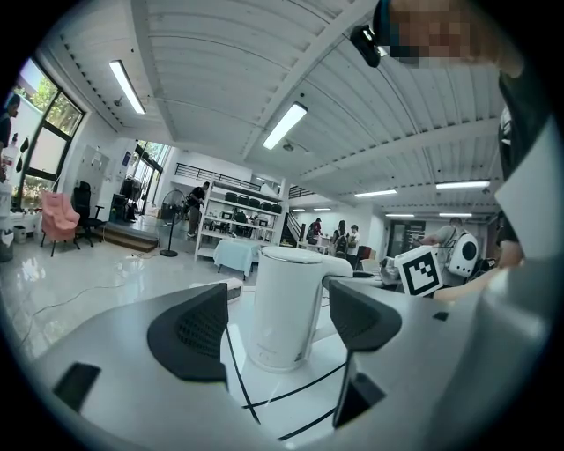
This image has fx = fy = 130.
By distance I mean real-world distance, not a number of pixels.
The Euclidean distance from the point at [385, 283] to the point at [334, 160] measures eleven feet.
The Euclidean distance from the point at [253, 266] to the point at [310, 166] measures ten feet.
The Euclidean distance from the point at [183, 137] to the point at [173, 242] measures nine feet.
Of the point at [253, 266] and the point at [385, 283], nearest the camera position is the point at [385, 283].
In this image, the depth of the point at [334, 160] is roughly nine feet.
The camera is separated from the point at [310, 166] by eleven feet.
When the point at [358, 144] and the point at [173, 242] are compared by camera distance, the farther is the point at [173, 242].
